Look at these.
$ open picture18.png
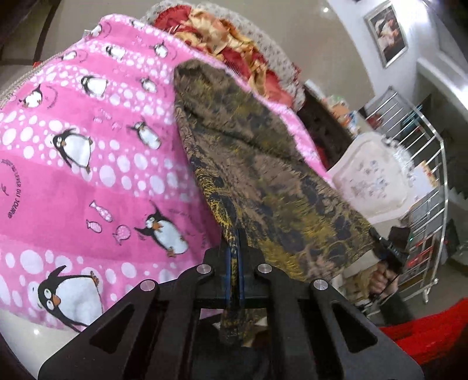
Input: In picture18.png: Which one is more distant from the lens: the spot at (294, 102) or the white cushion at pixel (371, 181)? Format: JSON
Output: {"result": "spot at (294, 102)"}
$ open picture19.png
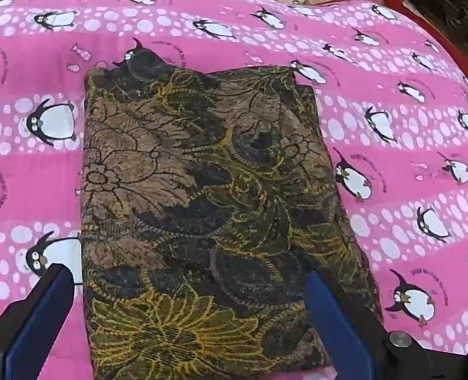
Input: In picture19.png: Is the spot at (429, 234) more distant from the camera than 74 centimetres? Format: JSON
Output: {"result": false}
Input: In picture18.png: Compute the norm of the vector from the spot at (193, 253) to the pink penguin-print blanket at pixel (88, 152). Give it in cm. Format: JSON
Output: {"result_cm": 15.5}
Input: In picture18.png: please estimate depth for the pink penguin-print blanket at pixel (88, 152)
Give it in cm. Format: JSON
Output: {"result_cm": 13.9}
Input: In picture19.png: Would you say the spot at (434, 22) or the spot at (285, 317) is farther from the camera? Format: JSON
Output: {"result": "spot at (434, 22)"}
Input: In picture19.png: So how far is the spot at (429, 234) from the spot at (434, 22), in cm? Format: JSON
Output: {"result_cm": 116.1}
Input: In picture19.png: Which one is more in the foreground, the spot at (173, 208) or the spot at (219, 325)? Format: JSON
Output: {"result": "spot at (219, 325)"}
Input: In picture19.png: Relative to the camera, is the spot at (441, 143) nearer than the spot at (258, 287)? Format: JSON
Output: {"result": false}
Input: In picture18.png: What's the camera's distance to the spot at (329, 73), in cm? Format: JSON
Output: {"result_cm": 136.2}
